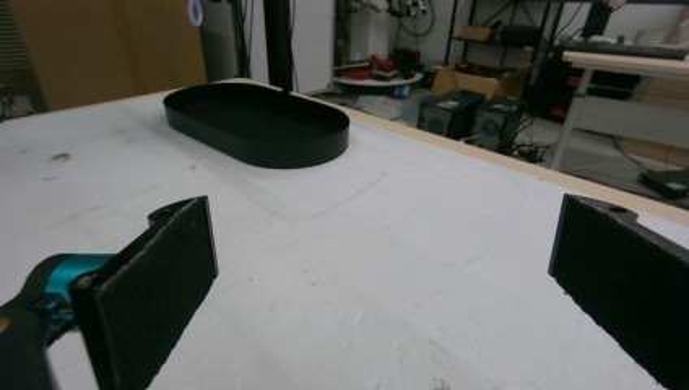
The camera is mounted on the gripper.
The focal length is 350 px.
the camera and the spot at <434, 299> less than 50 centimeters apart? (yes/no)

Yes

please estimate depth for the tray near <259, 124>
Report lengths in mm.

503 millimeters

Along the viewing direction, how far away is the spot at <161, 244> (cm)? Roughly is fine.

7 centimeters

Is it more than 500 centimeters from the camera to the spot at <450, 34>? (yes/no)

No

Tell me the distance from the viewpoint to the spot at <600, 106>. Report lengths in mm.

1496 millimeters

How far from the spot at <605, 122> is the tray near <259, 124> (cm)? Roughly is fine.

164 centimeters

